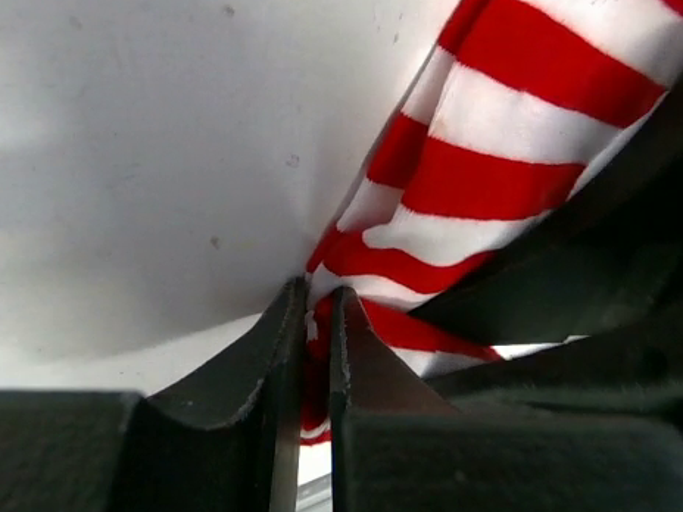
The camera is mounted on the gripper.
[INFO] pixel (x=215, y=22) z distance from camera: 3.5 inches
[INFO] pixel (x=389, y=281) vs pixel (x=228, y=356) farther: pixel (x=389, y=281)
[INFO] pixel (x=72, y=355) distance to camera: 5.0 inches
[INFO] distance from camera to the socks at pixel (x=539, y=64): 4.7 inches
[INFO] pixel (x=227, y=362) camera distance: 3.6 inches
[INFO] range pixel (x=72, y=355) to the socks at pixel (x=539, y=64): 4.7 inches
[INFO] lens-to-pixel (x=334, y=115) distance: 4.5 inches
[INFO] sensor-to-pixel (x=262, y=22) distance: 3.6 inches
